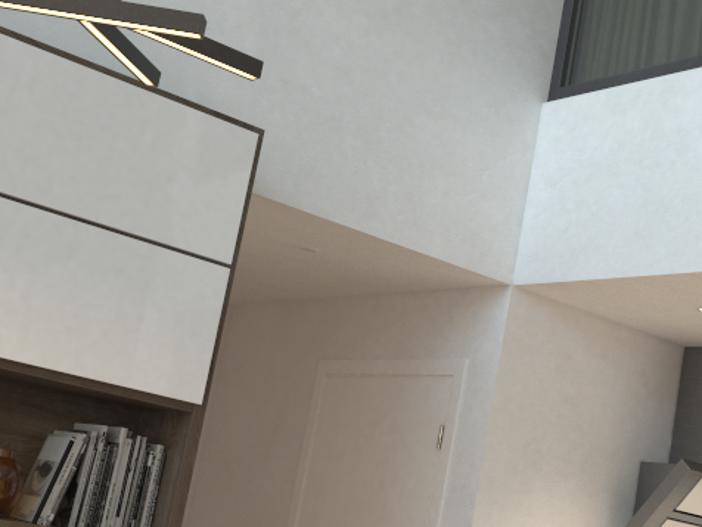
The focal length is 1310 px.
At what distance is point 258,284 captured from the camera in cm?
562

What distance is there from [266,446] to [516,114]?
1.93 m

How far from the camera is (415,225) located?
14.6 ft

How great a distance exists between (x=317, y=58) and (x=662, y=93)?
1154 millimetres

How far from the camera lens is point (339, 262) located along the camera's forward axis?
15.9 feet

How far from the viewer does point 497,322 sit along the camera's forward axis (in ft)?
15.4

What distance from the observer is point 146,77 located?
85.7 inches

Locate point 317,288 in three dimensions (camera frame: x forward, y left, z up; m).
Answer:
(5.47, 0.14, -0.11)

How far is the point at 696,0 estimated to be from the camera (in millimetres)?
4385

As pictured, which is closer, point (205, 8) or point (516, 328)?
point (205, 8)

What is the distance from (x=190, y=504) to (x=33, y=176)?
310 cm

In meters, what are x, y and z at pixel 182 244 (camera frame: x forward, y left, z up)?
(3.55, 0.45, 0.05)

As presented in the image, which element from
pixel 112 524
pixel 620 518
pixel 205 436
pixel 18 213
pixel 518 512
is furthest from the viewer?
pixel 205 436

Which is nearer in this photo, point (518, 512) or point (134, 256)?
point (134, 256)

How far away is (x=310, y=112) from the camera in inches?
167

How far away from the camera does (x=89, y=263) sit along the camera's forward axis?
339cm

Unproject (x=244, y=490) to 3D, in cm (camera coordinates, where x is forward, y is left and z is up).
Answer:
(578, 47, -100)

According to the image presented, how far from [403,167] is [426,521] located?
1.29 metres

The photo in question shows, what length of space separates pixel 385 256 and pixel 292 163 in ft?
1.98

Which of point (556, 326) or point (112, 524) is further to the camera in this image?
point (556, 326)

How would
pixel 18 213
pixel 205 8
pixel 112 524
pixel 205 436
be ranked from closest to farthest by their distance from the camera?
pixel 18 213
pixel 112 524
pixel 205 8
pixel 205 436

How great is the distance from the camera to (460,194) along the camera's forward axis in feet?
15.0

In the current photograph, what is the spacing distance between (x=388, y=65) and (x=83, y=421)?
1583 millimetres
